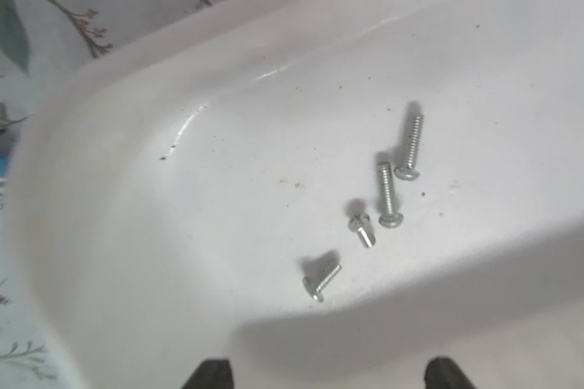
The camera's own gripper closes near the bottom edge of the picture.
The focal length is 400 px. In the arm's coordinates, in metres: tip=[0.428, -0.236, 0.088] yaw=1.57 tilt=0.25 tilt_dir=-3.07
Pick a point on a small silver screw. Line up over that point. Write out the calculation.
Small silver screw: pixel (392, 219)
Spot straight below the gripper: (341, 248)
Offset right in the image ≈ 0.019 m
Offset up in the image ≈ 0.013 m
Image right, in the arm's axes = (cos(yaw), sin(yaw)) = (cos(1.57), sin(1.57)) = (0.001, 1.000)
Image up, in the arm's axes = (-sin(yaw), cos(yaw)) = (-1.000, 0.001)
Move = offset right × image right + offset up × image up = 0.019 × (0.001, 1.000) + 0.013 × (-1.000, 0.001) = (-0.013, 0.019) m
Target = tip + move = (0.428, -0.236) + (-0.013, 0.019) = (0.415, -0.217) m
Length of the move = √((-0.013)² + 0.019²) = 0.023 m
Lined up already (within 0.02 m)? 0.023 ≥ 0.02, so no
